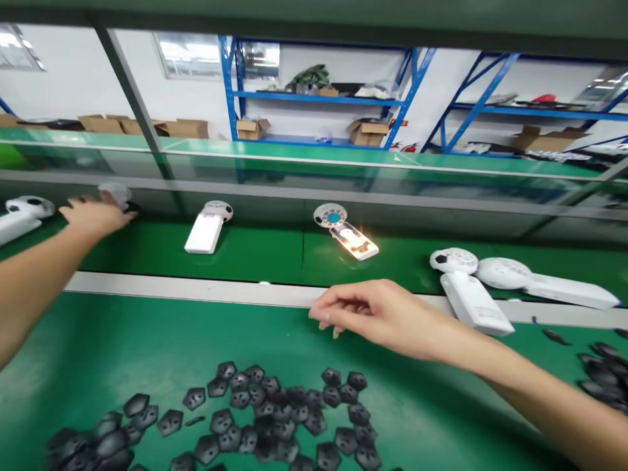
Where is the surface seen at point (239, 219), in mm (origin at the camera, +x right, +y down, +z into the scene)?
(-183, -52, 478)

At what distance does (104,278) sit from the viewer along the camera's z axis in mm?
265

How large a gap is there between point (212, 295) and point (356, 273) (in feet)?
0.813

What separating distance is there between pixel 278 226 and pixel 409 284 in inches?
11.71

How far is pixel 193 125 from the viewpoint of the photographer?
2.316m

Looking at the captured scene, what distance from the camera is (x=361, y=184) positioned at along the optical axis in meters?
2.927

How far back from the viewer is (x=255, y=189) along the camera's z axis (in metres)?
0.667

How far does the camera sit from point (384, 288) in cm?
20.5

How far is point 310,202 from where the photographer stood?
0.560 metres

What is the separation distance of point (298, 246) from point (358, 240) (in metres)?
0.113

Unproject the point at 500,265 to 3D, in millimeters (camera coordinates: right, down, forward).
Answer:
(290, 63, 363)

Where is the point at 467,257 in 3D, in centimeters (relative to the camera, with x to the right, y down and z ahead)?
(24.4, 4.6, 36.6)

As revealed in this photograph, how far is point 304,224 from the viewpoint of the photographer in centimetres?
46.8

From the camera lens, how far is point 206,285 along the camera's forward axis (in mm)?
286

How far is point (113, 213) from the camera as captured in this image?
12.45 inches
